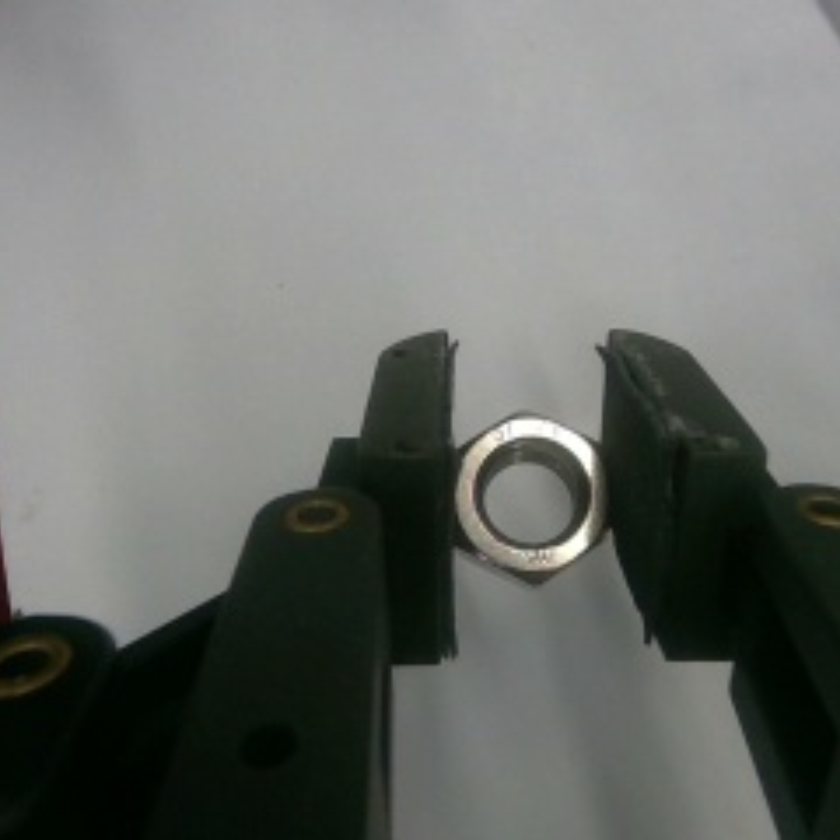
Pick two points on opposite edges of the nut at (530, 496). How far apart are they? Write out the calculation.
Actual size ≈ 2.0 cm
Edges: (530, 414), (530, 582)
Size in pixels = 582 - 414 = 168 px
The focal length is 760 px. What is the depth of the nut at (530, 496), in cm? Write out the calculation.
Distance from the camera = focal length · actual size / size in pixels = 760 · 2.0 / 168 = 9.0 cm
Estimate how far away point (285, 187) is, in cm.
16.4
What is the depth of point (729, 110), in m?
0.153
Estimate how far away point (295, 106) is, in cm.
17.0
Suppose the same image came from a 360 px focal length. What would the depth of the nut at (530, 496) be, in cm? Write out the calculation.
Distance from the camera = focal length · actual size / size in pixels = 360 · 2.0 / 168 = 4.3 cm
